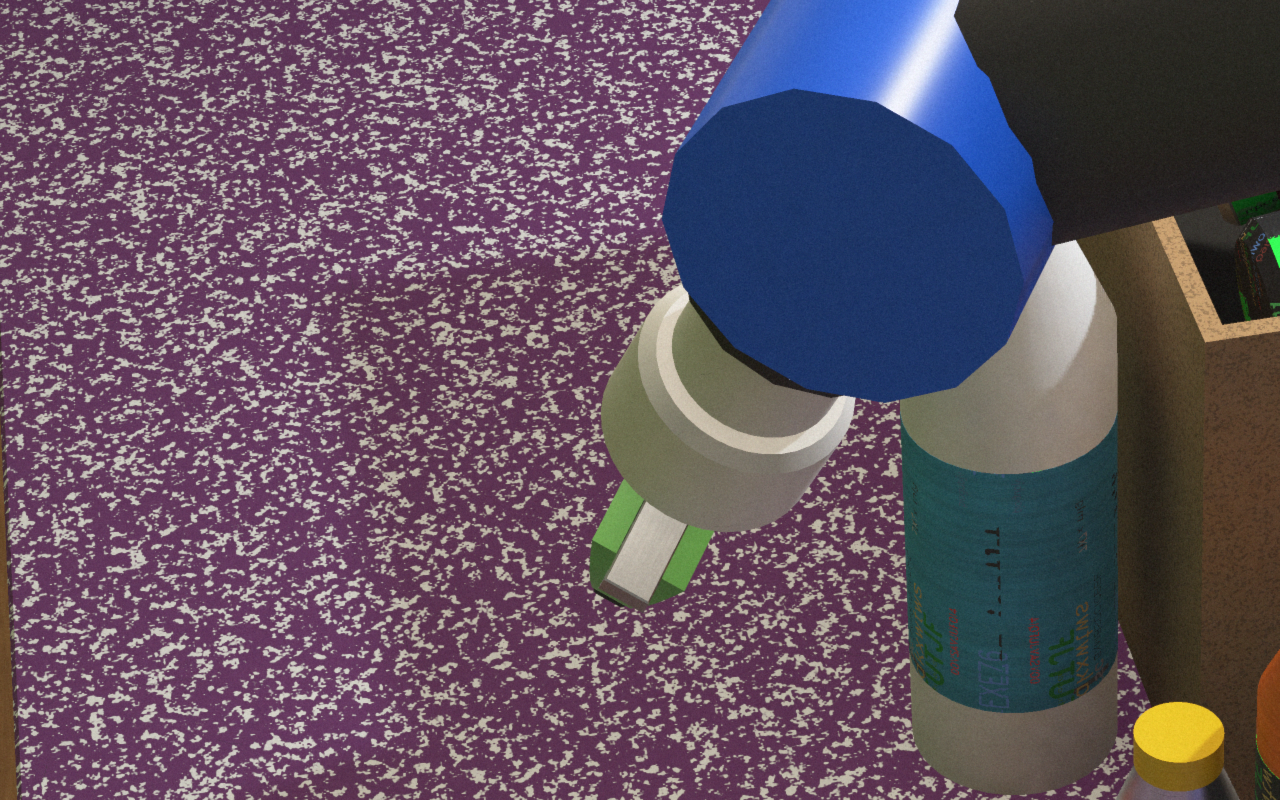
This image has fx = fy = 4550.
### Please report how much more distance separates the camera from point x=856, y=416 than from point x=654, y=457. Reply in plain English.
Estimated 0.6 m.

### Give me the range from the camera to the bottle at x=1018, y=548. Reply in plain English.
The depth is 1.6 m.

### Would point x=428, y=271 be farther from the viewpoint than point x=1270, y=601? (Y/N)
Y

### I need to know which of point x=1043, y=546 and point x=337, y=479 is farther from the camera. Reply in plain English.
Point x=337, y=479 is the farther one.

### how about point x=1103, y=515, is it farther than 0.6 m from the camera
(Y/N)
Y

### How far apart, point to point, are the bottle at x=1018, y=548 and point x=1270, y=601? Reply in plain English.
That's roughly 0.1 m.

